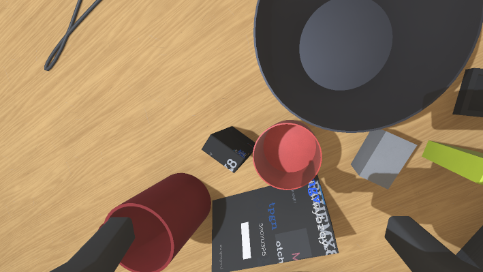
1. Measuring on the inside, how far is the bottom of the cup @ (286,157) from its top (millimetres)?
56
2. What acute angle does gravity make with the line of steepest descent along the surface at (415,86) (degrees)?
24
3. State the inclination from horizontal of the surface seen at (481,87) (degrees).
0
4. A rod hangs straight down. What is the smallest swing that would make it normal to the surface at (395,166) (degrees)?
0
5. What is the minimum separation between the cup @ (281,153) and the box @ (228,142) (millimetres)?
5
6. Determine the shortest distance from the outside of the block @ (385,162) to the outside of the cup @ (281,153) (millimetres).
40
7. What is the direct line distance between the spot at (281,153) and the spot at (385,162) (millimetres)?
109
